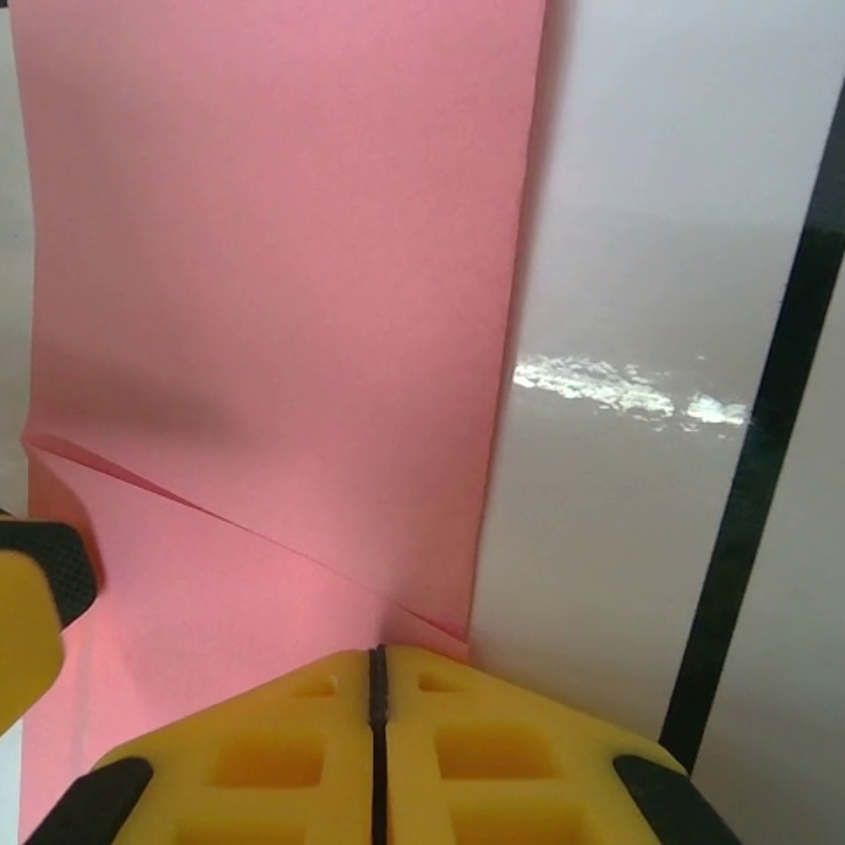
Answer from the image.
To bring the tool in line with the pink sheet located at (279, 183), nudge it left.
Seen from the hand camera, aiming at the pink sheet located at (279, 183) calls for a shift up.
Ignoring sideways offset, the pink sheet located at (279, 183) is ahead of the fingertips along the gripper's pointing direction by 0.034m.
